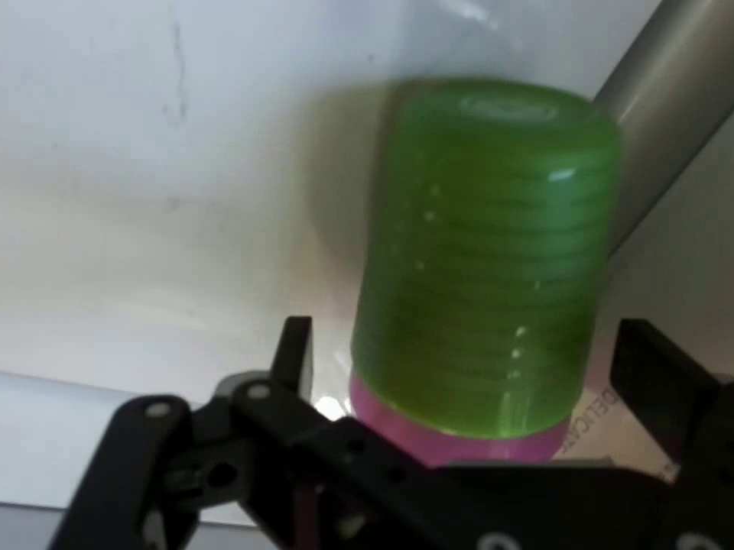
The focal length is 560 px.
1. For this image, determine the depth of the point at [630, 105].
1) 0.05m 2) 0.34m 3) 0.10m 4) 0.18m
4) 0.18m
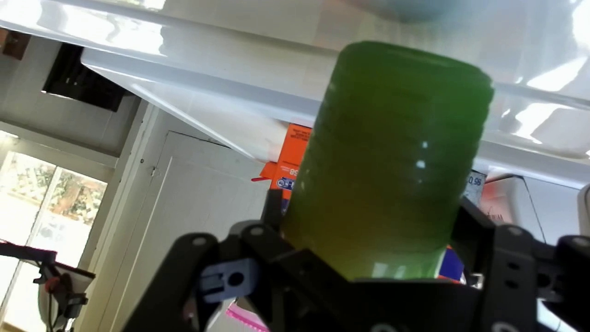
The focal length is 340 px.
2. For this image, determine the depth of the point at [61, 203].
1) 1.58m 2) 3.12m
1) 1.58m
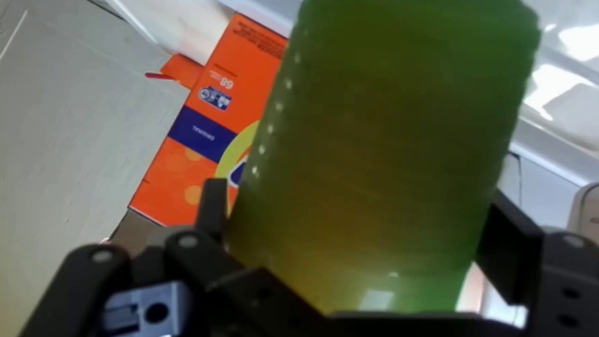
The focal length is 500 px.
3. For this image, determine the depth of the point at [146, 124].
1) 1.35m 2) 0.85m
1) 1.35m
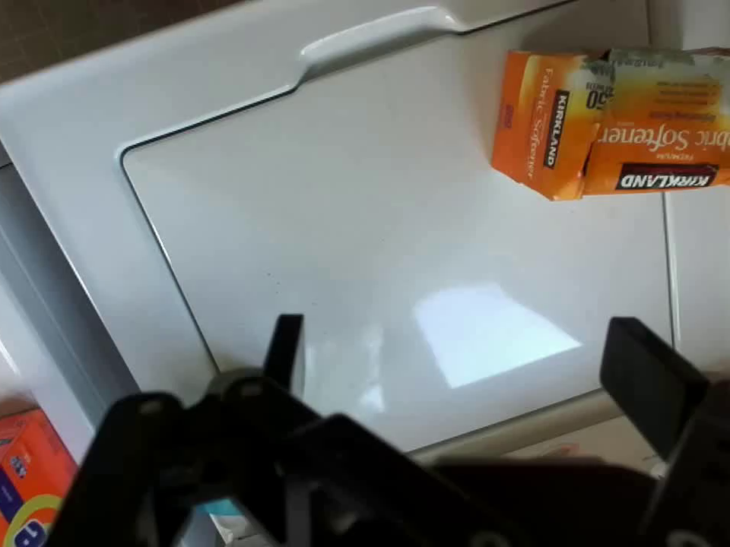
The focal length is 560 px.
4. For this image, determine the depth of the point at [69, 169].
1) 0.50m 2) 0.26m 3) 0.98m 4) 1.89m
1) 0.50m
